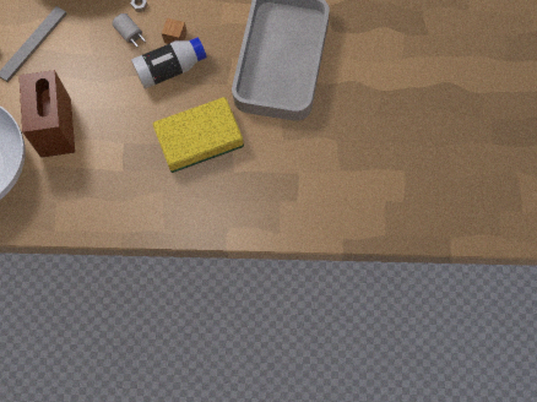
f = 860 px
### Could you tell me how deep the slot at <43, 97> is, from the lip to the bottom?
0.03 metres

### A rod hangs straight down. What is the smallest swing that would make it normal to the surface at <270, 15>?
0°

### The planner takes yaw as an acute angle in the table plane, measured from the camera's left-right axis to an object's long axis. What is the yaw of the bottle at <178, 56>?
25°

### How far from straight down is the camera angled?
21°

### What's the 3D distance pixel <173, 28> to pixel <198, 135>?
0.16 metres

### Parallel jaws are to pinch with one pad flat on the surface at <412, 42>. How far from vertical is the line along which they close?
0°

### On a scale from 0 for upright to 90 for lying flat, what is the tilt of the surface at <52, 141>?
0°

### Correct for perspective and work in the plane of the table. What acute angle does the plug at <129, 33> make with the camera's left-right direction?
51°

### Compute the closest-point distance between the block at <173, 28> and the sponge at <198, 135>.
0.11 metres

